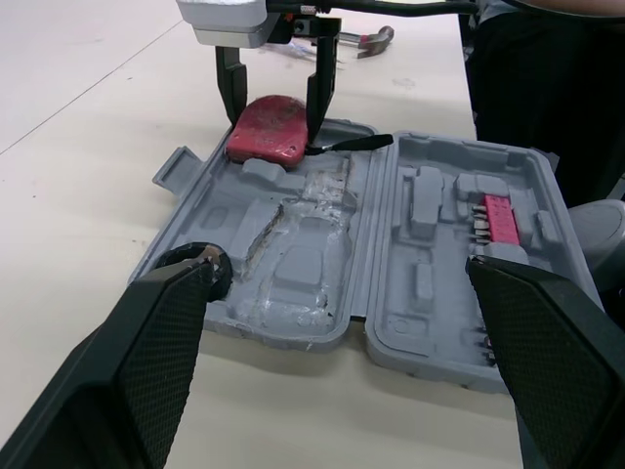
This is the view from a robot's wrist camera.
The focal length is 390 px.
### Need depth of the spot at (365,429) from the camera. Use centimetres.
17.8 centimetres

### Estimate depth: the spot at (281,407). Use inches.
7.1 inches

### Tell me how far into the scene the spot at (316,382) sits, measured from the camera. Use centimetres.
19.1 centimetres

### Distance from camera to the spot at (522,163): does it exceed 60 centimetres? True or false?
False

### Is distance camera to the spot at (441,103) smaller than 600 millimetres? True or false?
True

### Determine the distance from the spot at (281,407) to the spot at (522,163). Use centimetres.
25.2 centimetres

